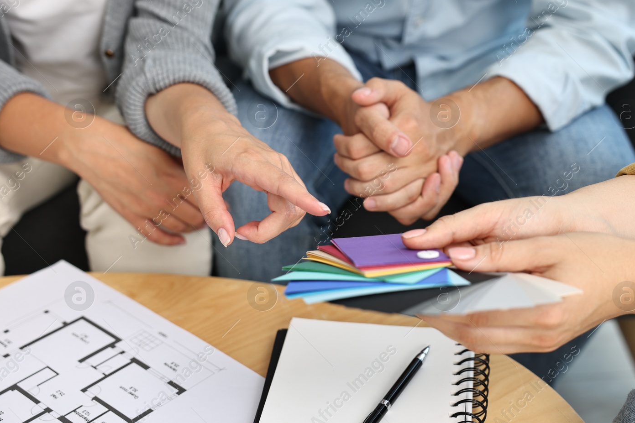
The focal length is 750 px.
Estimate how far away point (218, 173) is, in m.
0.685
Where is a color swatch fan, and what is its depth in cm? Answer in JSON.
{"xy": [365, 269], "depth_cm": 52.9}
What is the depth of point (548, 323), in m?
0.555
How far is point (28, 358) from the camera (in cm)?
66.1
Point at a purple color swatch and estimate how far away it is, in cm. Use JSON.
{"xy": [381, 251], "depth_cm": 57.2}
